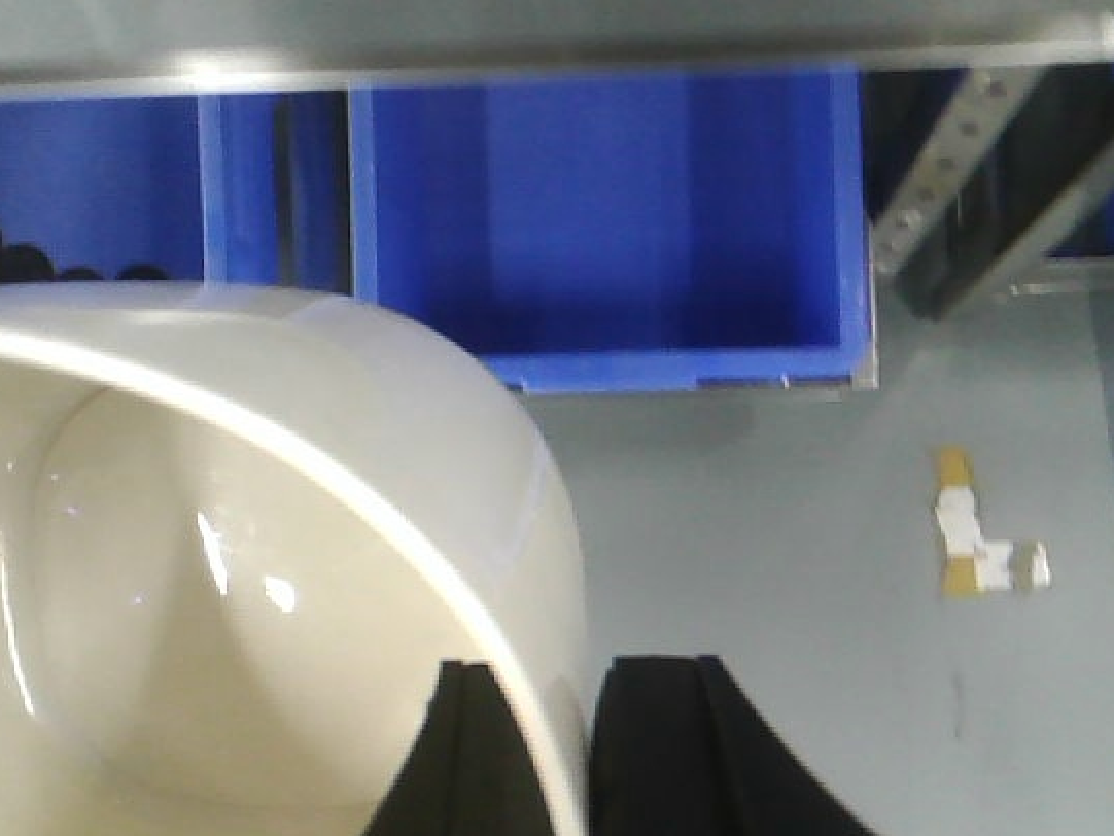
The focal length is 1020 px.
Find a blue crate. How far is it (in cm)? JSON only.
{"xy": [653, 231], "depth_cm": 96.9}
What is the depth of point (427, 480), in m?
0.104
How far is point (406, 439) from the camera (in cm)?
10.8
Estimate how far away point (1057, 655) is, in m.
1.014
